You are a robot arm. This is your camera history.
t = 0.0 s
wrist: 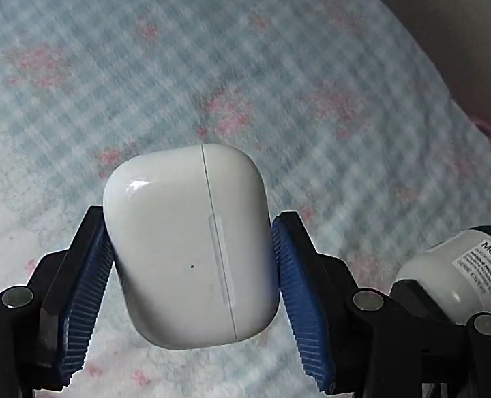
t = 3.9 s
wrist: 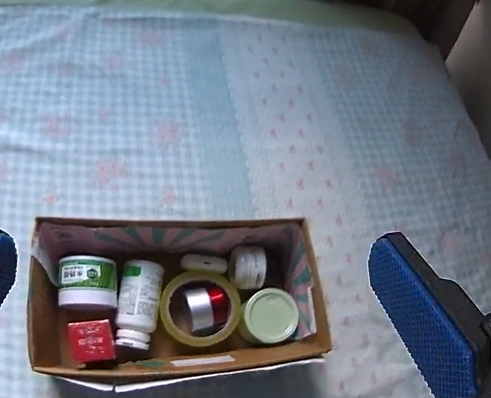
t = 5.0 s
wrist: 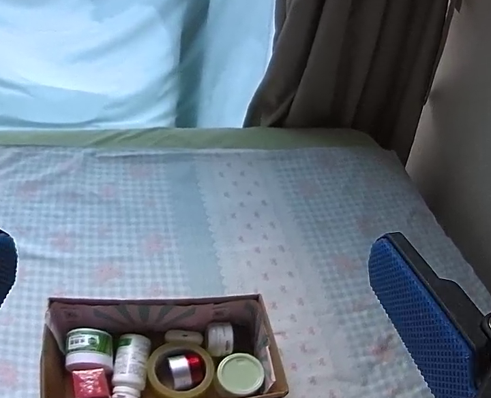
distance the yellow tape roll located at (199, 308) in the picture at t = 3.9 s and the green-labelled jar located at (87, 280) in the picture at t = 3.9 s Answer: About 0.132 m, straight-line.
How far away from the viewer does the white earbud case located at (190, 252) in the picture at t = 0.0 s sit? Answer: Roughly 0.109 m from the viewpoint.
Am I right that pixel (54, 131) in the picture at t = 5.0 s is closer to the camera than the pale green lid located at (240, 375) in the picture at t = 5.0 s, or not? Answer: No.
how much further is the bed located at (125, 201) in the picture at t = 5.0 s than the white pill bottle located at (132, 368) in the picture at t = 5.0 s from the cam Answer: Depth difference is 0.281 m.
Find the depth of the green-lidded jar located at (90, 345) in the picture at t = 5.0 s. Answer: That's 0.538 m.
